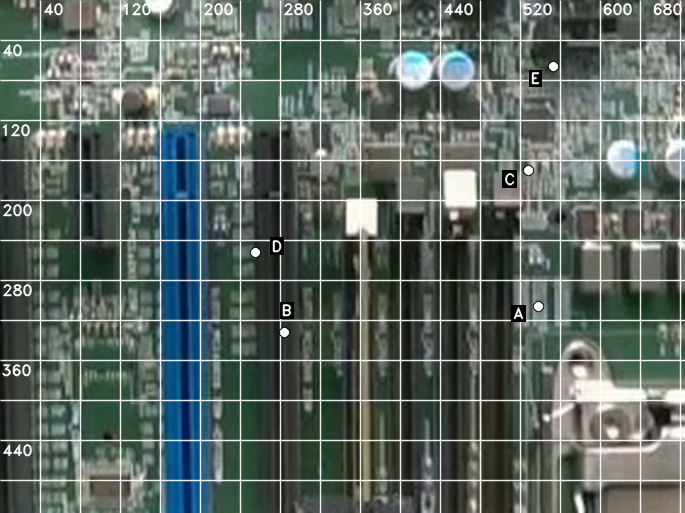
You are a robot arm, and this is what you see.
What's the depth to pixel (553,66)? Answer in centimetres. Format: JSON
{"result_cm": 21.3}
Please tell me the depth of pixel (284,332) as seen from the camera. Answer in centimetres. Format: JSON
{"result_cm": 21.3}
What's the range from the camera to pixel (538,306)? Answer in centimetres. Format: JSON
{"result_cm": 21.7}
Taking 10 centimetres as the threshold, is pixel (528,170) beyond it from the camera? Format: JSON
{"result": true}
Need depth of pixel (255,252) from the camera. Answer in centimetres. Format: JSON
{"result_cm": 21.4}
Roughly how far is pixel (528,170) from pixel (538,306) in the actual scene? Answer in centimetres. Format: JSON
{"result_cm": 3.0}
